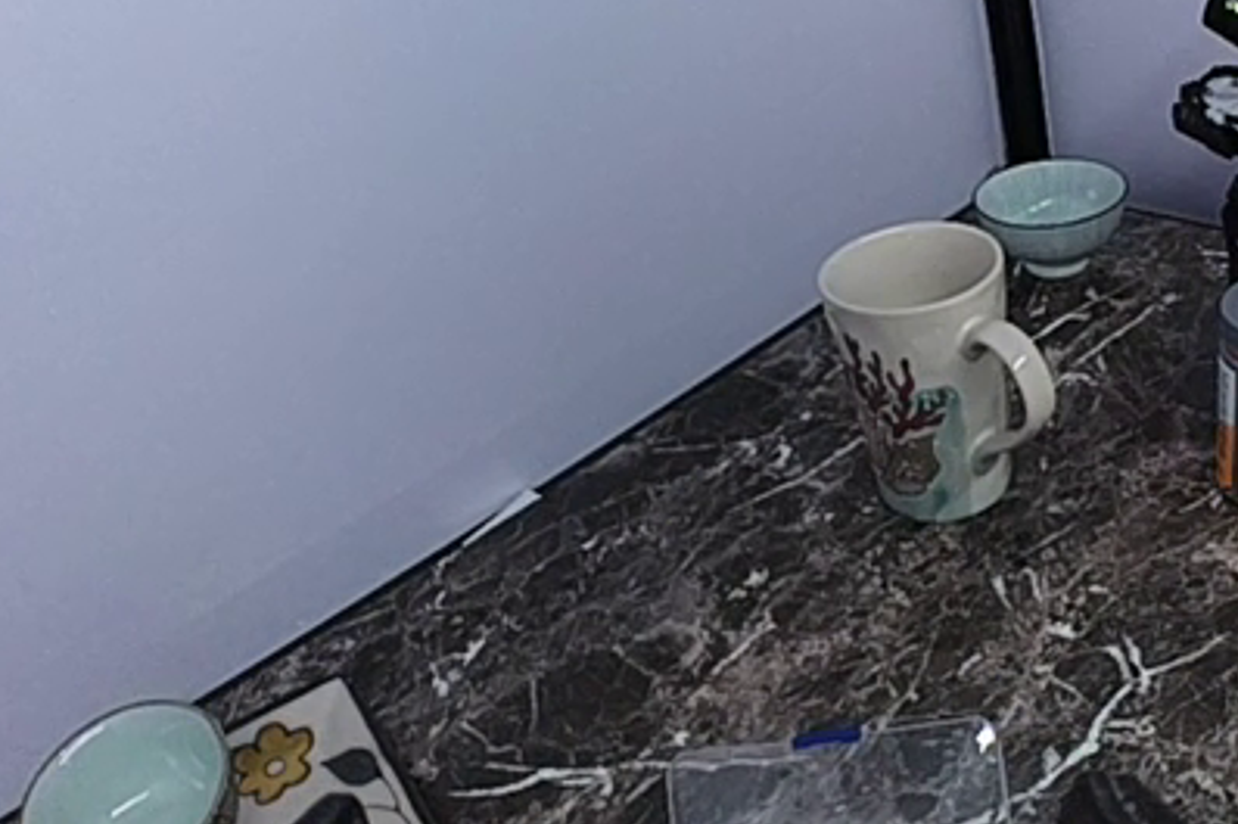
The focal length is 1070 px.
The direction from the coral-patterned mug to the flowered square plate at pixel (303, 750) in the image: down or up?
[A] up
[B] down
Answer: B
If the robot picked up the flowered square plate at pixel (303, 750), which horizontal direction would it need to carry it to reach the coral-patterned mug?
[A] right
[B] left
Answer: A
